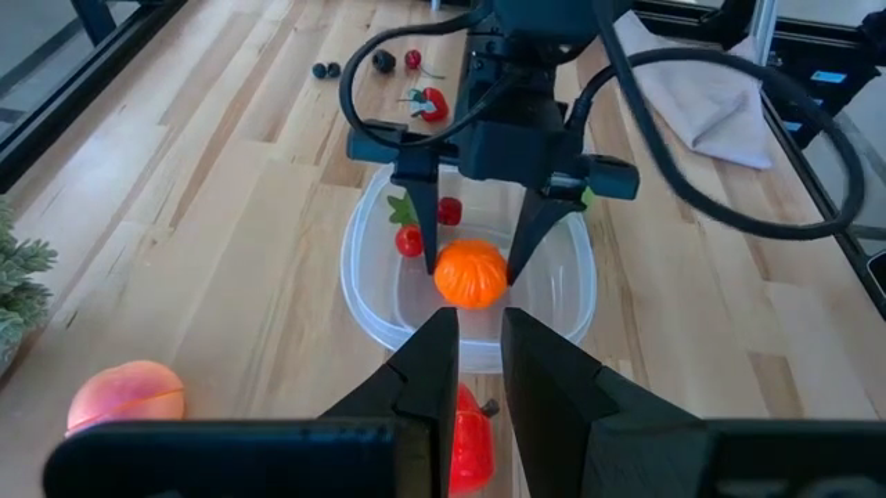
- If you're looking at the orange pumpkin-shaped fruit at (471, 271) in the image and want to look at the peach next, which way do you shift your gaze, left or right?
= left
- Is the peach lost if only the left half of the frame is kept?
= no
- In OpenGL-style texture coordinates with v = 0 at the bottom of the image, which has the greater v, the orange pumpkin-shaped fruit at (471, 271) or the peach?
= the orange pumpkin-shaped fruit
